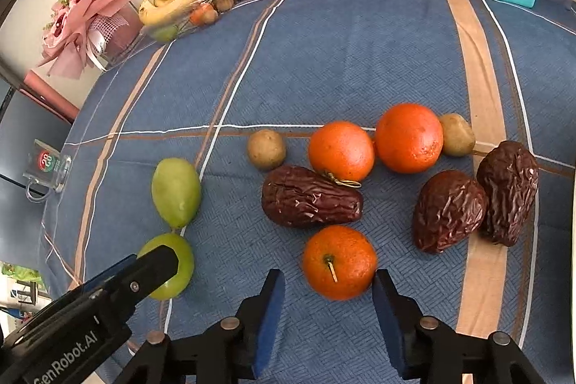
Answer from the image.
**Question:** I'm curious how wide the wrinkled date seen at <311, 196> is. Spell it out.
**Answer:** three centimetres

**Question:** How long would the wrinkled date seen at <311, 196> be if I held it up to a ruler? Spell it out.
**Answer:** five centimetres

